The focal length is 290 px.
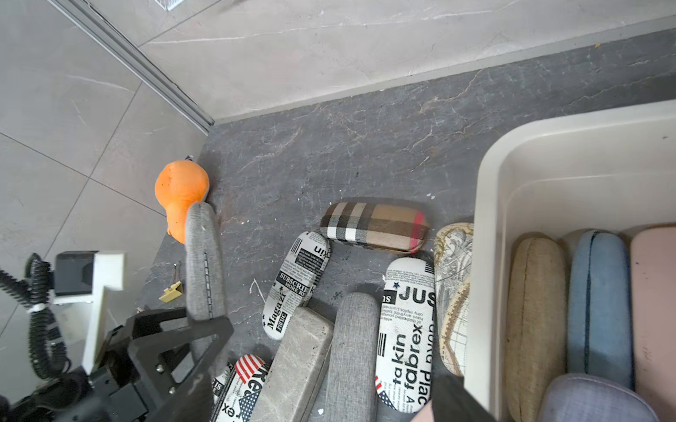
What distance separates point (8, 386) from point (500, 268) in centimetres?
85.5

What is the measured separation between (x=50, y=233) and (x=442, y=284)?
0.76 metres

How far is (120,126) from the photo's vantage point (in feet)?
2.26

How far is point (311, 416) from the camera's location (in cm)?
37.0

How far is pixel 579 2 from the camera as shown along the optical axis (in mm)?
395

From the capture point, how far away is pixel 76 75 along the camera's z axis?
0.61 meters

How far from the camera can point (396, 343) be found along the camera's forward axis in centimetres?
32.4

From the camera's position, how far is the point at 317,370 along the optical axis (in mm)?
364

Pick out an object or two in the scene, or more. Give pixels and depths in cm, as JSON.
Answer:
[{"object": "blue case", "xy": [598, 307], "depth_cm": 24.2}, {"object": "tan case", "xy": [535, 329], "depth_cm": 25.2}]

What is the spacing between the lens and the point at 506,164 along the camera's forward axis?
21.9 centimetres

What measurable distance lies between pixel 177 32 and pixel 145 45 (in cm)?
12.5

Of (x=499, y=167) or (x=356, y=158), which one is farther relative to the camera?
(x=356, y=158)

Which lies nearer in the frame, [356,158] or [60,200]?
[356,158]

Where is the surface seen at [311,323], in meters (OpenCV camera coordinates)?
(-0.037, 0.141, 0.385)

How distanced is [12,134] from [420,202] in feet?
2.48

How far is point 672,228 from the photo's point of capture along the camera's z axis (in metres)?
0.24

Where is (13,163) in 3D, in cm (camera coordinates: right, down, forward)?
(-62.2, -8.4, 53.2)

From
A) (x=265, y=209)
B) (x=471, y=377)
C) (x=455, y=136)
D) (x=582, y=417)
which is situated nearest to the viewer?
(x=471, y=377)
